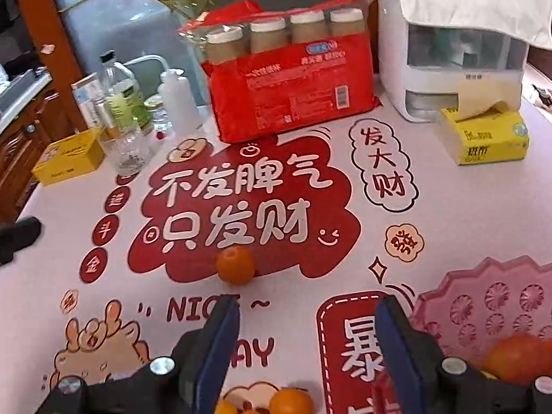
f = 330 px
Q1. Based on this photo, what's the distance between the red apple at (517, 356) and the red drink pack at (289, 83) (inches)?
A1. Approximately 19 in.

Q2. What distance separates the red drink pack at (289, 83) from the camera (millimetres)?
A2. It's 496 mm away.

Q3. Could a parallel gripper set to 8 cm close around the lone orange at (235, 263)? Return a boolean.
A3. true

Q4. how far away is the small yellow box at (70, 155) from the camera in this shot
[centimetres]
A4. Estimated at 55 cm.

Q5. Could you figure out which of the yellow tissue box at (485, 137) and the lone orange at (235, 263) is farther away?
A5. The yellow tissue box is farther.

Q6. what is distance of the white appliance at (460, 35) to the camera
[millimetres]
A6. About 423 mm from the camera.

